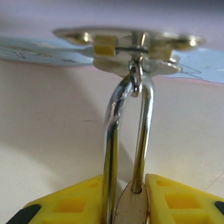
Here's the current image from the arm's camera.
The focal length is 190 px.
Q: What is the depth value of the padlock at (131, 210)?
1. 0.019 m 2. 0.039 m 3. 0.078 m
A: 3. 0.078 m
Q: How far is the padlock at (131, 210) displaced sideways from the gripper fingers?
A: Right 0.002 m
